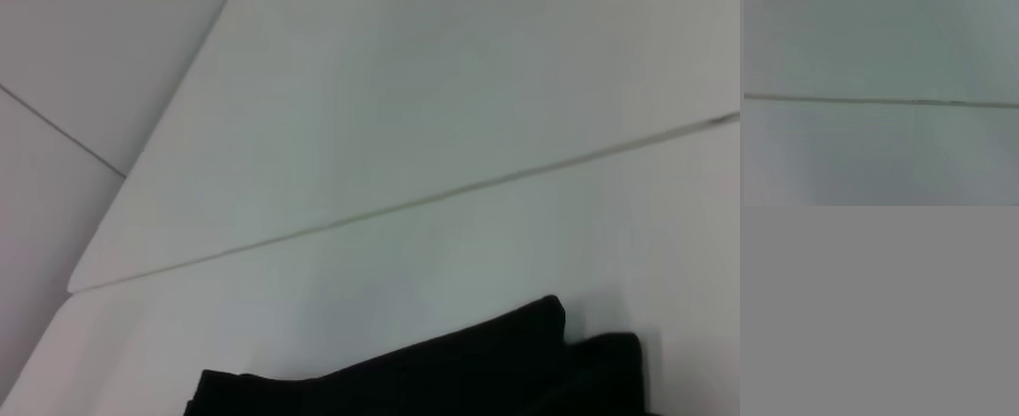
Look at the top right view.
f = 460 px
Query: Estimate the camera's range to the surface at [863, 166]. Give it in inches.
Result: 10.7 in.
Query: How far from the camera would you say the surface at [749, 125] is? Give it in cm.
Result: 25.9 cm.
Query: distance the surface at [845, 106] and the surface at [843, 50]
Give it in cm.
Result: 6.2 cm.
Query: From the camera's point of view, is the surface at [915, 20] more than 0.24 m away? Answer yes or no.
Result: Yes.
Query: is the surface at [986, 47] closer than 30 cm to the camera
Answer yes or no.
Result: No.
